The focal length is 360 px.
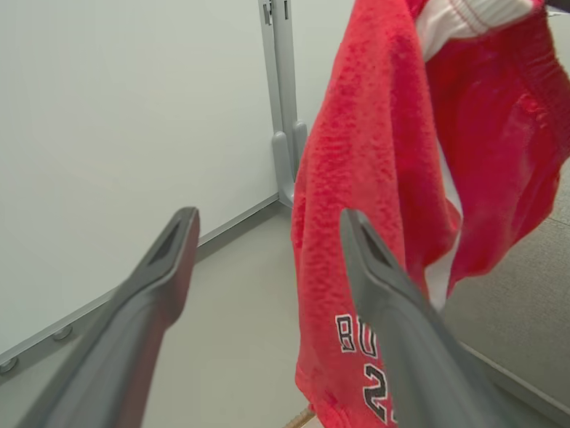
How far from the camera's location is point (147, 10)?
19.65 inches

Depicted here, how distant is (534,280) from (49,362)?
73.6 centimetres

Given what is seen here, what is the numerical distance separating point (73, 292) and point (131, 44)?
421 millimetres

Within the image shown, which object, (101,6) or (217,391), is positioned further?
(217,391)

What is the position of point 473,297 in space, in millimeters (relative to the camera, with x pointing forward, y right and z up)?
(430, 219, -97)

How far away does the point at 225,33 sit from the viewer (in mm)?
604

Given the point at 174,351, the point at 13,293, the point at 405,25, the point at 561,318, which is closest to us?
the point at 405,25

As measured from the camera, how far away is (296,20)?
703 millimetres

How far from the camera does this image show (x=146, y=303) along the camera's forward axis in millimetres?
78

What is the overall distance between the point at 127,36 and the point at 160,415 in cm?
56.6

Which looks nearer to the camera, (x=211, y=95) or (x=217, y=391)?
(x=217, y=391)

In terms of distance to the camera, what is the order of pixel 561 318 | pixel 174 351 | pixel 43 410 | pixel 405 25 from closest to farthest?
pixel 43 410
pixel 405 25
pixel 561 318
pixel 174 351

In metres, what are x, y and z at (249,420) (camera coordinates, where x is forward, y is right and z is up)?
(0.521, -0.052, -0.299)

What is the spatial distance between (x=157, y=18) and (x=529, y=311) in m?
0.614

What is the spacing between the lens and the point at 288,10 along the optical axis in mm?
680

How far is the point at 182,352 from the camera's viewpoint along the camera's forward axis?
2.002 feet

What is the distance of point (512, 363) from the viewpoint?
436mm

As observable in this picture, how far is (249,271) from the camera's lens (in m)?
0.751

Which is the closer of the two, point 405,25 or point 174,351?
point 405,25

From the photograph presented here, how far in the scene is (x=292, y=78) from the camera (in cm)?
75.8

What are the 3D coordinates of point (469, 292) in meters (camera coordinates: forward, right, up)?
(0.431, 0.215, -0.092)

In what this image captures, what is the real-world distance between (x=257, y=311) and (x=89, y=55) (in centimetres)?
50.3

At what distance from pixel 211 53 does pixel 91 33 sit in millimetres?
201
